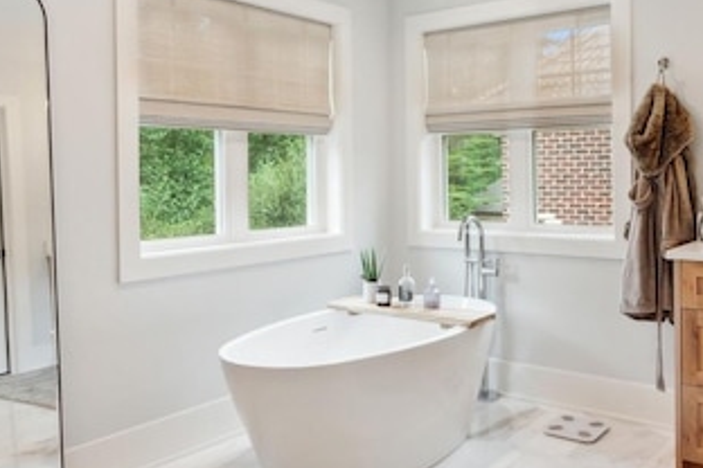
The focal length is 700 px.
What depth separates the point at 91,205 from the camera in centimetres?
310

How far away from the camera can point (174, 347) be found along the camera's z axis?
11.3ft

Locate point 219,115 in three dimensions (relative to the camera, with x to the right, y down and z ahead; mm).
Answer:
(-634, -595, 3571)

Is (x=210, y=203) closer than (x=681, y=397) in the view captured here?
No

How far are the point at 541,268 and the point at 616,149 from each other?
79cm

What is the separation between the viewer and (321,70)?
160 inches

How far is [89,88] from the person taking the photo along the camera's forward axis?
10.0 feet

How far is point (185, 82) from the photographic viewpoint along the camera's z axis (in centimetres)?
343

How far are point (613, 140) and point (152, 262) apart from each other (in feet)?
7.61

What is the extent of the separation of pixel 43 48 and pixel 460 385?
2.22 m

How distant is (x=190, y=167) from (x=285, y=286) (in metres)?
0.81

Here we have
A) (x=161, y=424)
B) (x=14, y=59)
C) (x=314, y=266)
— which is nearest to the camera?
(x=14, y=59)

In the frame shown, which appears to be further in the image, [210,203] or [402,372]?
[210,203]

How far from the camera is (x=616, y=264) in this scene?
11.6 feet

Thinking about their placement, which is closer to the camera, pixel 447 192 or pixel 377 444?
pixel 377 444

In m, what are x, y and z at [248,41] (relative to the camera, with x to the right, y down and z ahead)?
(-0.52, -1.00, 3.67)

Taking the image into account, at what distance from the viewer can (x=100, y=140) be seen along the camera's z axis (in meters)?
3.11

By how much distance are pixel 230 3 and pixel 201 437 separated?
6.94 ft

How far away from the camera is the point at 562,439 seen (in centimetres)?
338

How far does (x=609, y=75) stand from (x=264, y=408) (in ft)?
7.62

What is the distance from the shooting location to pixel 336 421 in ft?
9.12

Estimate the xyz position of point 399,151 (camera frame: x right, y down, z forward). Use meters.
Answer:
(0.32, -0.53, 4.46)

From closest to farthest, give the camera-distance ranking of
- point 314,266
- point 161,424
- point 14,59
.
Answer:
point 14,59 → point 161,424 → point 314,266
